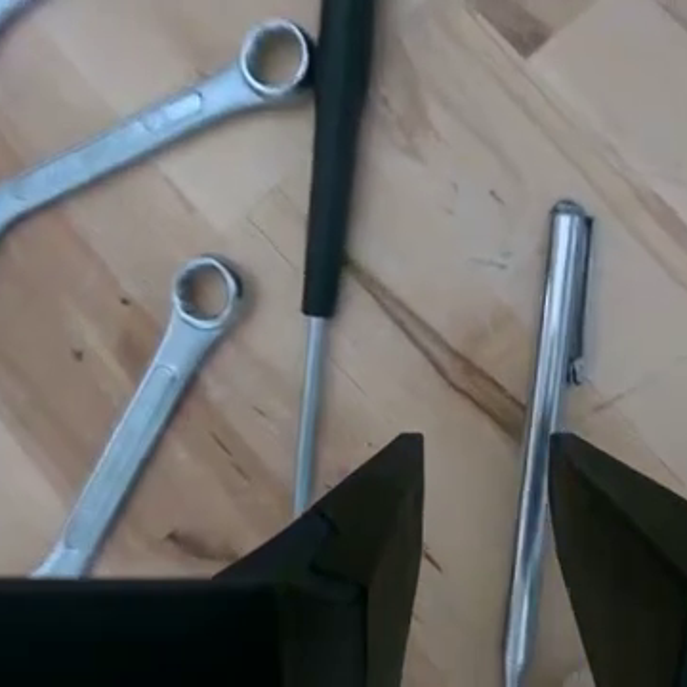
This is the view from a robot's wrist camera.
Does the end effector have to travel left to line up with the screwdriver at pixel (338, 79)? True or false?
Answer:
true
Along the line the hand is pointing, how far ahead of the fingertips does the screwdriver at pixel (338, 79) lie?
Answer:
7.1 centimeters along the approach axis.
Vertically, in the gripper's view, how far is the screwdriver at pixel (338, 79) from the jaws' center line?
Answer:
Roughly 6.4 centimeters up.
